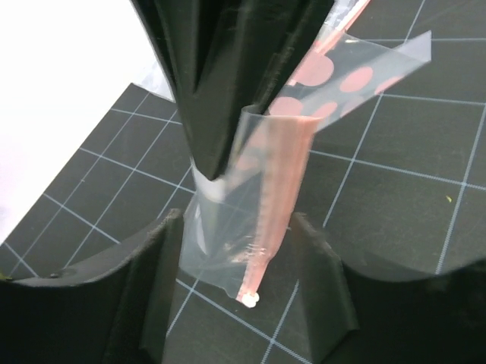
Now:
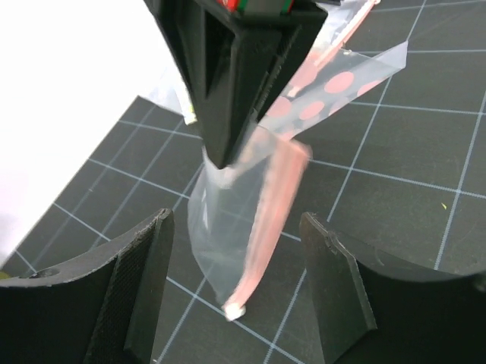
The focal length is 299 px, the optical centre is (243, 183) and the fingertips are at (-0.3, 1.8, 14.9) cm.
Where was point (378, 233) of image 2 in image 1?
[381, 227]
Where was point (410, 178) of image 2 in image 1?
[414, 170]
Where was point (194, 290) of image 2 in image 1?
[190, 284]
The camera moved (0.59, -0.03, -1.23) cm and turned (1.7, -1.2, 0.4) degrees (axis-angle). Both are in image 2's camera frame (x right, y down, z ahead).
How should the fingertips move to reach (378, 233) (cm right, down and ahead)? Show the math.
In image 1: (381, 227)
Lens distortion: small
With the camera's turn undone = (381, 227) rotated by (-1.7, 1.2, -0.4) degrees = (390, 236)
Shift in x = 390 − 378 = 12 px
Pixels from centre = 390 − 243 = 147 px
Depth = (focal length × move right − pixels from centre × move ahead) ÷ shift = (299 × 0.59 − 147 × (-1.23)) ÷ 12 = (176.41 − (-180.81)) ÷ 12 = 357.22 ÷ 12 = 29.8 cm
Right of the camera = (x − centre x) × depth ÷ focal length = (378 − 243) × 29.8 ÷ 299 = 13.5 cm
Down from the camera = (y − centre y) × depth ÷ focal length = (233 − 183) × 29.8 ÷ 299 = 5.0 cm
From the fingertips = (right, down, depth) − fingertips = (13.5, 5.0, 29.8) − (-0.3, 1.8, 14.9) = (13.8, 3.2, 14.9) cm
Would the fingertips close on that exact spot? no
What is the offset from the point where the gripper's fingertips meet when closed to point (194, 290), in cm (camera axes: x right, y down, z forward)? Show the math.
In image 1: (190, 284)
Lens distortion: small
With the camera's turn undone = (190, 284) rotated by (-1.7, 1.2, -0.4) degrees = (197, 294)
Shift in y = 294 − 290 = 4 px, too small to triangulate
Depth by eye ≈ 35.3 cm
Right of the camera = (x − centre x) × depth ÷ focal length = (194 − 243) × 35.3 ÷ 299 = -5.8 cm
Down from the camera = (y − centre y) × depth ÷ focal length = (290 − 183) × 35.3 ÷ 299 = 12.6 cm
From the fingertips = (right, down, depth) − fingertips = (-5.8, 12.6, 35.3) − (-0.3, 1.8, 14.9) = (-5.5, 10.8, 20.4) cm
Would the fingertips close on that exact spot? no
